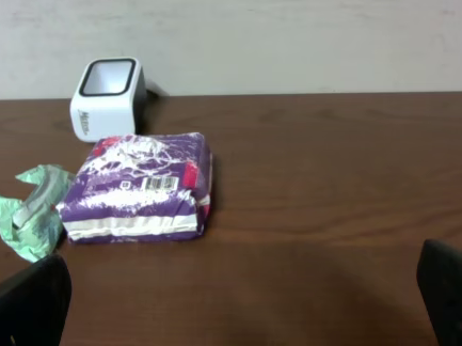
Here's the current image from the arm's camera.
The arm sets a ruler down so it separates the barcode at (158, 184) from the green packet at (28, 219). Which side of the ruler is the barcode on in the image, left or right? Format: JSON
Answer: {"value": "right"}
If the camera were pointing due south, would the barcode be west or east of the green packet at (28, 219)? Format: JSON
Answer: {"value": "west"}
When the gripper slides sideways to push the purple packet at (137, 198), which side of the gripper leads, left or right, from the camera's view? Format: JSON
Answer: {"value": "left"}
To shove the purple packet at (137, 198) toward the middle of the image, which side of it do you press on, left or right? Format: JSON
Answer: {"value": "left"}
